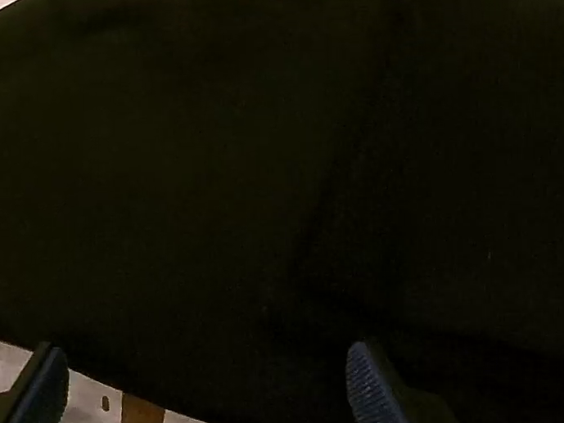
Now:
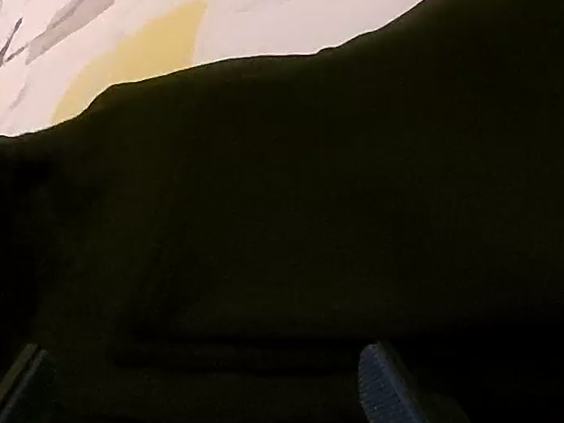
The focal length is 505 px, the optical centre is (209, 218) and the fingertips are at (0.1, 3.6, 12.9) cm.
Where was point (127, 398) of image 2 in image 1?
[254, 391]
